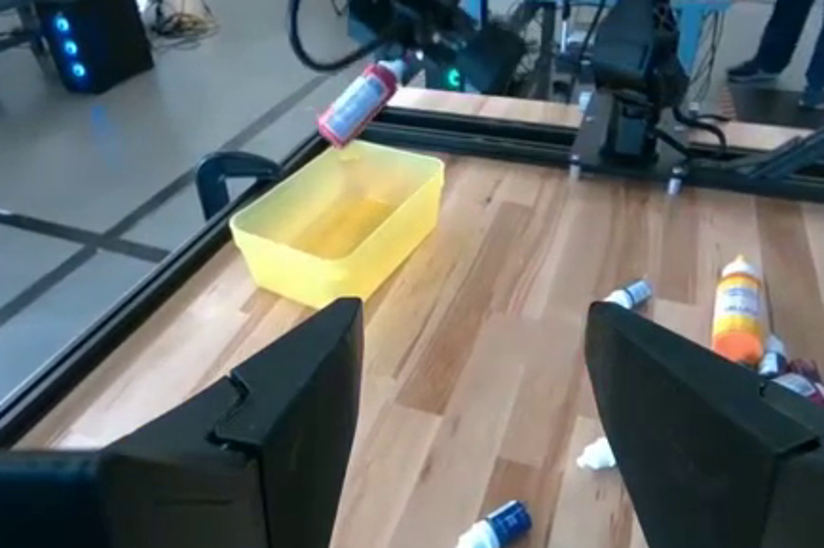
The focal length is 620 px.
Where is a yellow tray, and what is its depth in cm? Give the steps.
Location: (338, 222)
Edge pixels: (259, 286), (439, 159)
Span in pixels = √((439 − 259)² + (286 − 159)²) = 220 px
Physical span ≈ 21.1 cm
Distance from the camera = focal length × physical span ÷ span in pixels = 620 × 21.1 ÷ 220 = 59.5 cm
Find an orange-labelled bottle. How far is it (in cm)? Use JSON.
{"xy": [739, 330], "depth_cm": 45.4}
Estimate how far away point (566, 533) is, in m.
0.362
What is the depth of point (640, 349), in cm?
8.5
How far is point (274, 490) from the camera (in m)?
0.061
